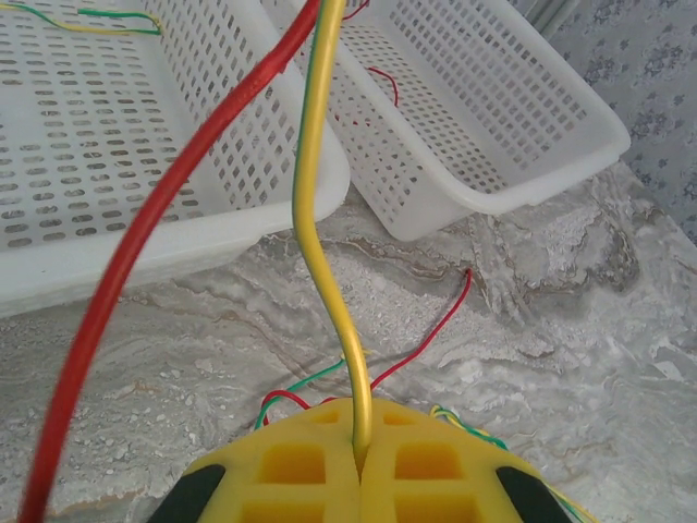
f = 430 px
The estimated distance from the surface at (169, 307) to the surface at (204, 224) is 0.107 m.
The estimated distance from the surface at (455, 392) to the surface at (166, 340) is 0.192 m.
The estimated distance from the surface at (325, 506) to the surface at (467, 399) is 0.266 m.
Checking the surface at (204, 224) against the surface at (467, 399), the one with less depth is the surface at (204, 224).
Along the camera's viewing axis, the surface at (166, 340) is 0.241 m out.
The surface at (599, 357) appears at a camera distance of 0.374 m.
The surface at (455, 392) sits 0.298 m from the camera.
